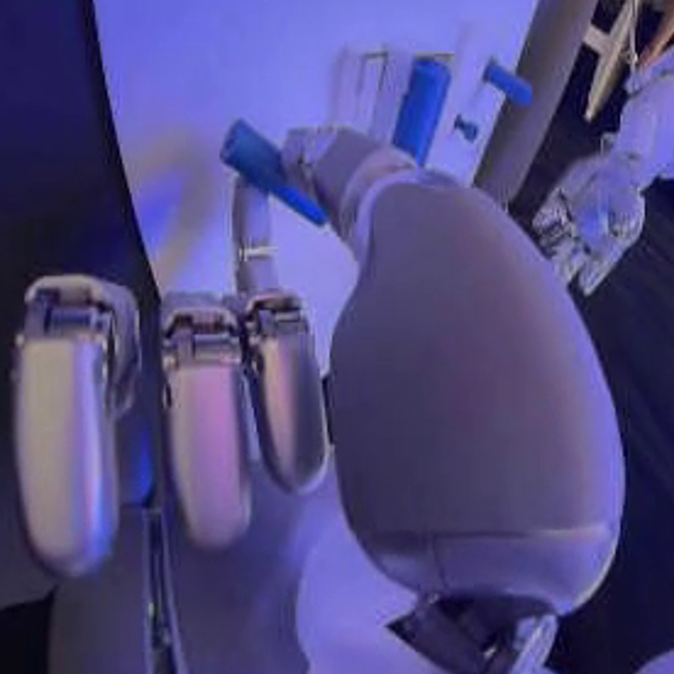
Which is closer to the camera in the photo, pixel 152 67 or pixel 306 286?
pixel 152 67

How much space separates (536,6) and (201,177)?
14.66 inches

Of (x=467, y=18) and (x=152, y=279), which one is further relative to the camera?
(x=467, y=18)

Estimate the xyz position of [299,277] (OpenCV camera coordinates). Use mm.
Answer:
(-28, -35, 238)

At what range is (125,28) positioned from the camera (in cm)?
7.3

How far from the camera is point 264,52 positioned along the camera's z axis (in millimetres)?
114

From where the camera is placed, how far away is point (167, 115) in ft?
0.340

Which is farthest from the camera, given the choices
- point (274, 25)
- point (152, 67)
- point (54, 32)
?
point (274, 25)

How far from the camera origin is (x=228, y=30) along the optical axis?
0.321 ft

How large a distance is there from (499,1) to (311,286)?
0.833 feet

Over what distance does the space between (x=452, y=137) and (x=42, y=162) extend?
302 mm

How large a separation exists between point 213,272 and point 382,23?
147 mm

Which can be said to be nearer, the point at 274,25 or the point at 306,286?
the point at 274,25

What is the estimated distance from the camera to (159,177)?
118 mm

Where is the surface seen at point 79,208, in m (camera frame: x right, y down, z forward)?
(-0.101, -0.036, 0.100)

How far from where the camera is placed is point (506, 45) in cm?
24.0

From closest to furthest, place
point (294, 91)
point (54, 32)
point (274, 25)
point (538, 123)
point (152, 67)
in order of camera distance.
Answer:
point (54, 32) → point (152, 67) → point (274, 25) → point (294, 91) → point (538, 123)

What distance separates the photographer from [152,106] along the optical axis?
97mm

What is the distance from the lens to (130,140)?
0.099 metres

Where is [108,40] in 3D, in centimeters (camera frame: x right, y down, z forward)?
(-7.6, -7.4, 7.2)

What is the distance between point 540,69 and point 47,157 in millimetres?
547

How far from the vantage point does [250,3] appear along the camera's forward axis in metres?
0.096

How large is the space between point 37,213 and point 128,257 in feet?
0.151
